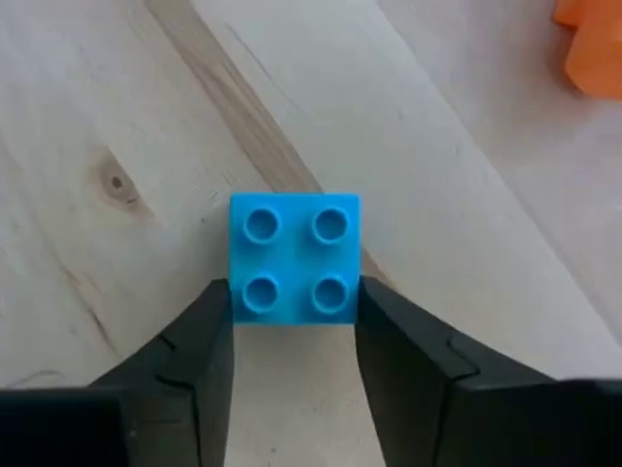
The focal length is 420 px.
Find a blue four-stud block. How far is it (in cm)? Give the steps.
Position in the image: (297, 260)
Opposite edges: (294, 193), (294, 324)
Size in the image = 324 − 193 = 131 px
True size ≈ 3.1 cm
Depth = focal length × true size / size in the image = 420 × 3.1 / 131 = 9.9 cm
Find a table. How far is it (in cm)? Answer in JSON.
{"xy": [18, 155], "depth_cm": 12.3}
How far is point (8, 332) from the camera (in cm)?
12.2
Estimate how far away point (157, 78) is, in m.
0.123
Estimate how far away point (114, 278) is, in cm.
12.2
